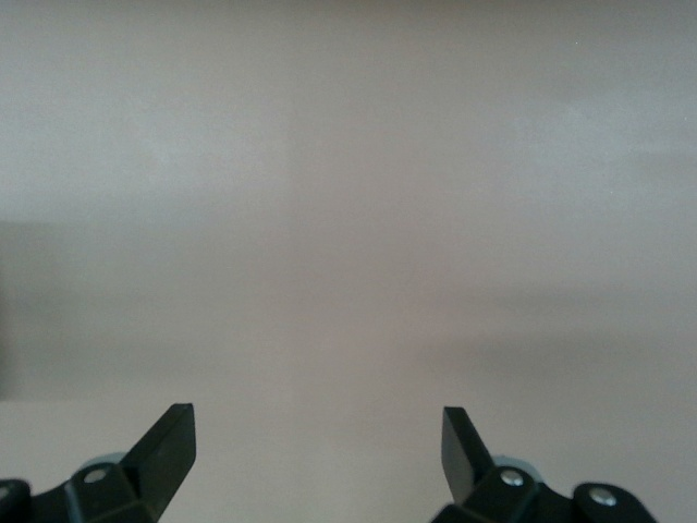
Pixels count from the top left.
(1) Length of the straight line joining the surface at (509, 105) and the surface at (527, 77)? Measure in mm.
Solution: 40 millimeters.
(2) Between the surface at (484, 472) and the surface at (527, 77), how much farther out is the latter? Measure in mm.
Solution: 413 millimeters.
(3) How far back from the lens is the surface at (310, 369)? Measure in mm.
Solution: 587 millimeters.
